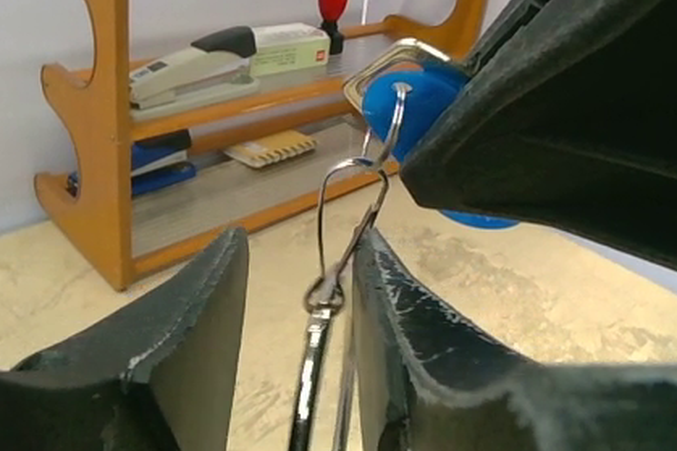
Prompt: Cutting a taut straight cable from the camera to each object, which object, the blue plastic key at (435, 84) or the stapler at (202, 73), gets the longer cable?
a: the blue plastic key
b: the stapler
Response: b

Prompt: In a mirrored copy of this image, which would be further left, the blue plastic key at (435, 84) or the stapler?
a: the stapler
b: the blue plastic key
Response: b

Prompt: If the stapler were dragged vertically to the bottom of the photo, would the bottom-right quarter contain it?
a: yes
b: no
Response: b

